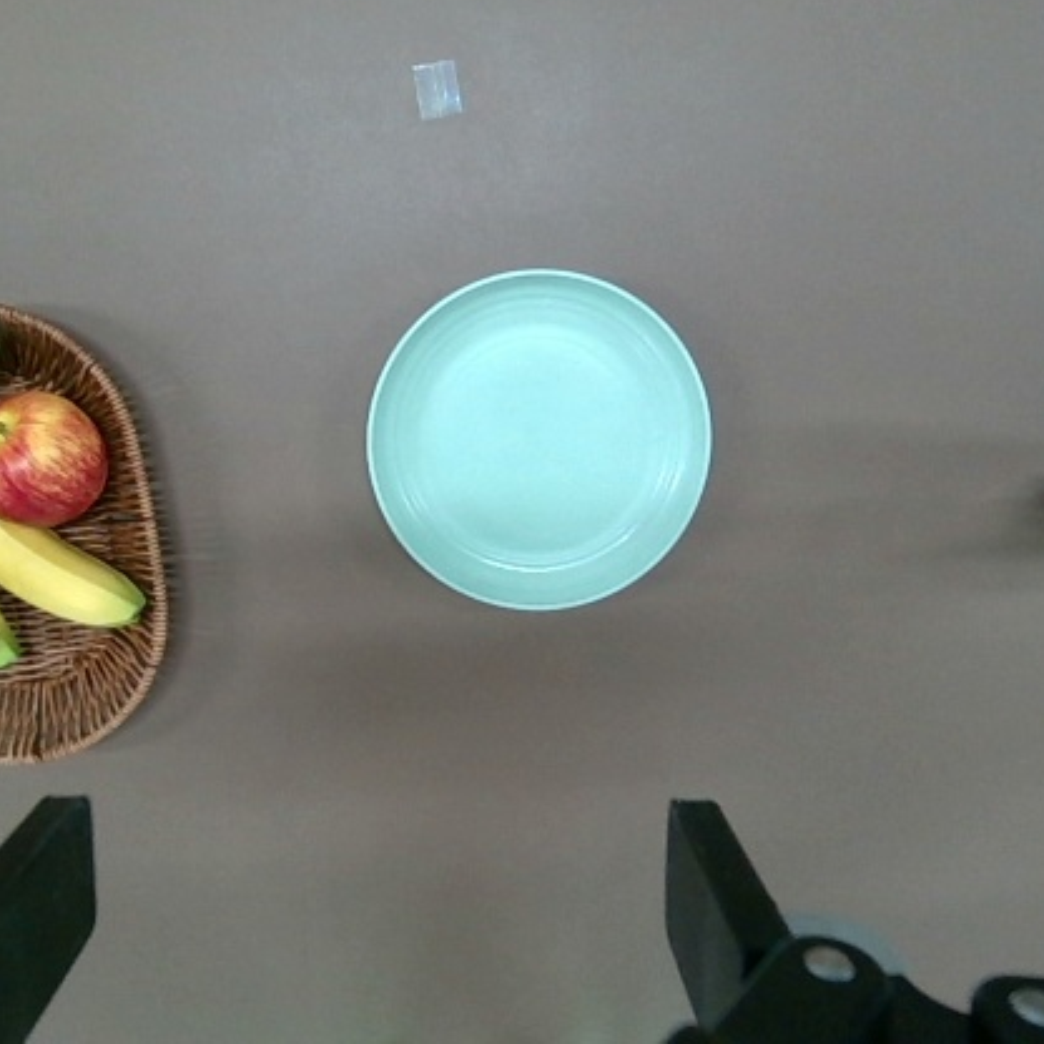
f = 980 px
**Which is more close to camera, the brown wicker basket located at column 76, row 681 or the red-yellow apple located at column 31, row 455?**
red-yellow apple

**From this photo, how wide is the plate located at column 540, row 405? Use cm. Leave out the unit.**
19.6

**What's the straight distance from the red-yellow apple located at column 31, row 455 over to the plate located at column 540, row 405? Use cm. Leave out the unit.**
28.5

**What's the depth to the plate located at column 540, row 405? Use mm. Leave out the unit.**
575

